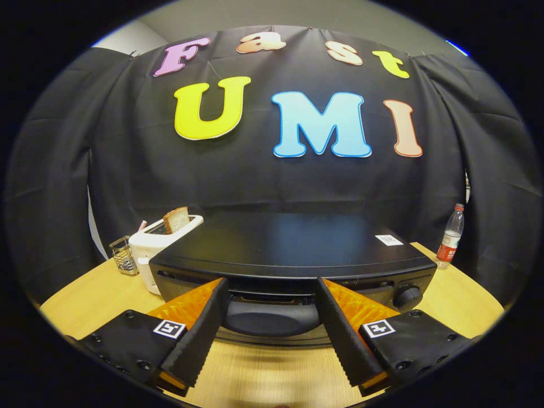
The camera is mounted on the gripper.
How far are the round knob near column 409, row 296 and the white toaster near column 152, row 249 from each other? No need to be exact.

Approximately 0.38 metres.

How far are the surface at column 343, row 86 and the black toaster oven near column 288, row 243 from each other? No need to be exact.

Approximately 0.73 metres.

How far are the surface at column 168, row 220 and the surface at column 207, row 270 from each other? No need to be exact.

Approximately 0.28 metres.

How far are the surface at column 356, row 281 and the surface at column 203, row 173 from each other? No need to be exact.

Approximately 0.60 metres.

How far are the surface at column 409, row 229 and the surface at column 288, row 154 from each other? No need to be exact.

Approximately 0.60 metres.

